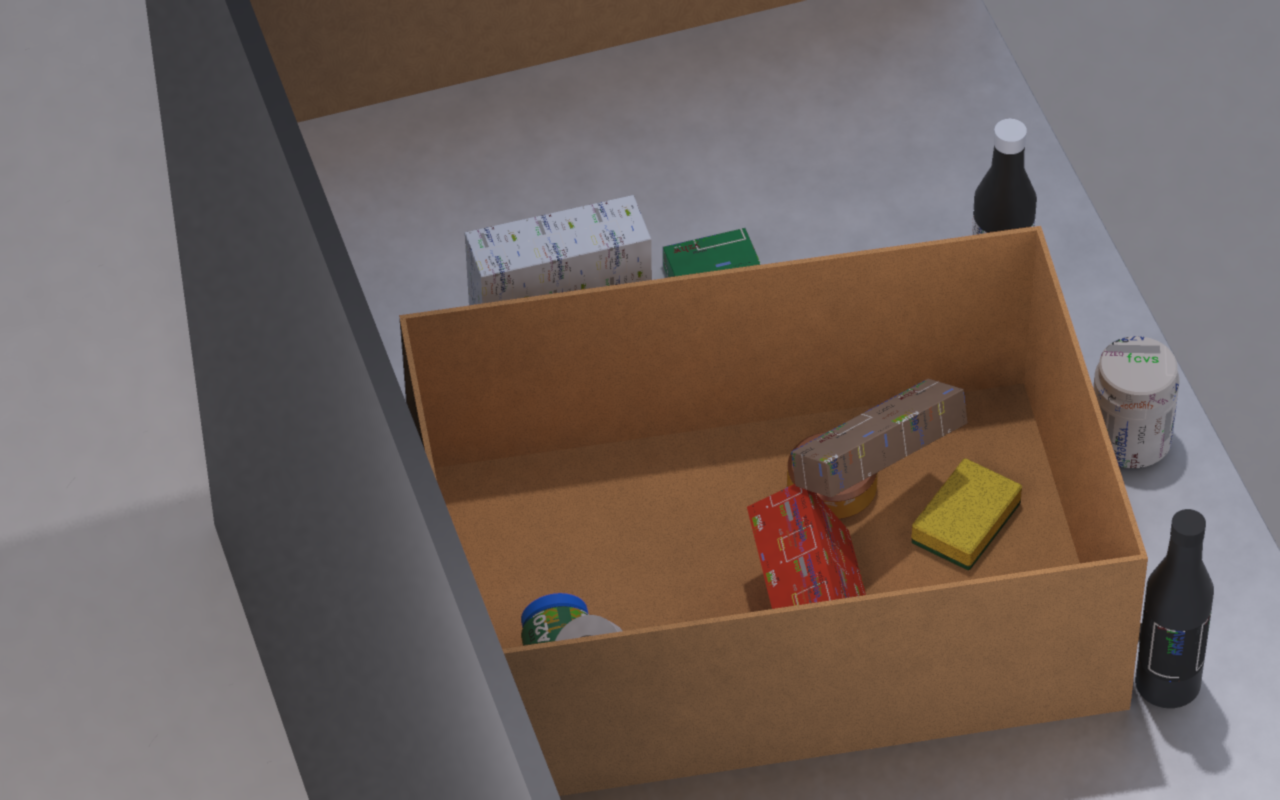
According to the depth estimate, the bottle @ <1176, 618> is 13.0 ft from the camera.
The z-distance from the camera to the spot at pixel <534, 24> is 15.0 ft.
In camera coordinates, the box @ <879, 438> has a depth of 13.4 ft.
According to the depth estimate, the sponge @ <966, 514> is 13.7 ft from the camera.
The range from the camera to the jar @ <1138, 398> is 13.7 ft.
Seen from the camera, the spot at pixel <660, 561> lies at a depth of 13.7 ft.
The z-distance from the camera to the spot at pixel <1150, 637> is 13.1 ft.
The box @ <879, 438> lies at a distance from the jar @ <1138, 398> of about 0.9 ft.
